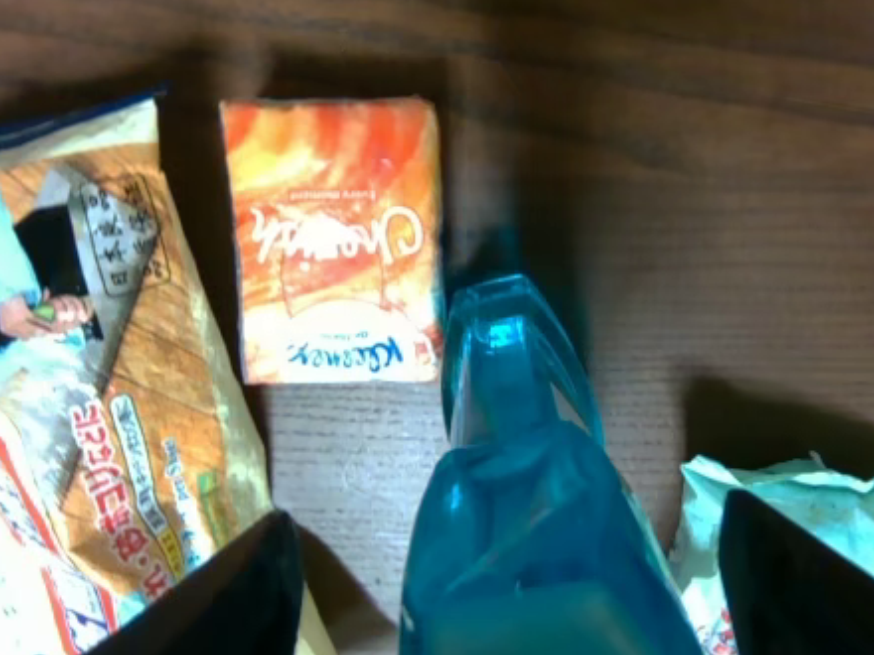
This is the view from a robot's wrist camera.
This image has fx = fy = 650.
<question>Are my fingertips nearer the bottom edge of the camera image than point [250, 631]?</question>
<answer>no</answer>
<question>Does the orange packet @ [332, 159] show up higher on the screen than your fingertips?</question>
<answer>yes</answer>
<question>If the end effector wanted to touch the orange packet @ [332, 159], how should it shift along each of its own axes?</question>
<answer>left by 0.039 meters, up by 0.043 meters and forward by 0.084 meters</answer>
